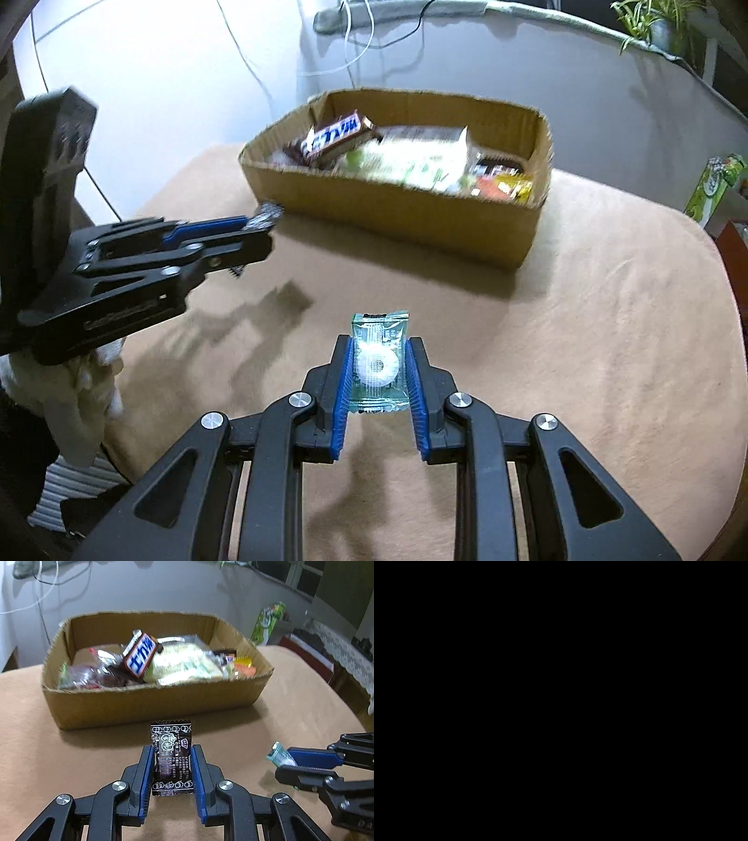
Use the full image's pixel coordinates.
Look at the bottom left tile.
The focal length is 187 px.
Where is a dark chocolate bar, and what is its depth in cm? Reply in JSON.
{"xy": [141, 657], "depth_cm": 16.5}
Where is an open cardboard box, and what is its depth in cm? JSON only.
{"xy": [145, 701], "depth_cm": 16.4}
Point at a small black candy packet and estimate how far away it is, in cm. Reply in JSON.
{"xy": [171, 761], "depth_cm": 11.3}
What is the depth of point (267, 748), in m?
0.199
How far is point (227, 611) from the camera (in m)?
0.744
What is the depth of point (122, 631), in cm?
27.6
